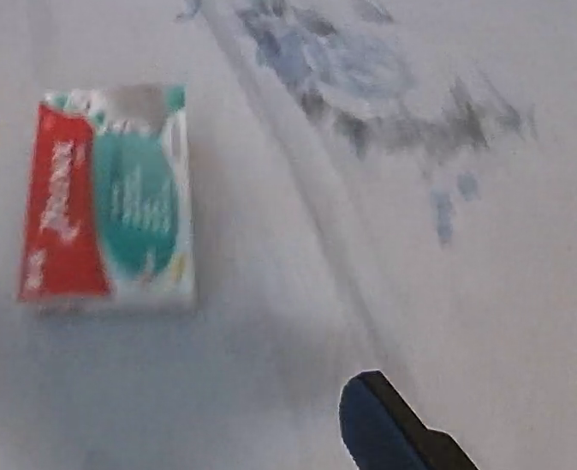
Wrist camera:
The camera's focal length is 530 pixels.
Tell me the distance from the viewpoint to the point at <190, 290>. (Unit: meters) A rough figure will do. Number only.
0.20
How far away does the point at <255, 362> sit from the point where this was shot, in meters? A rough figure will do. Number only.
0.20
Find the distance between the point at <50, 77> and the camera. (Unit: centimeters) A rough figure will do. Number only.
25
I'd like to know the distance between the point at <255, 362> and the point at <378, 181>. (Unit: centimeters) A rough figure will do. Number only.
10
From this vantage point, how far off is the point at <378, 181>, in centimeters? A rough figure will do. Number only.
25
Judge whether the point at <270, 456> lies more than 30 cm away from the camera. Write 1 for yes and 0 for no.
0
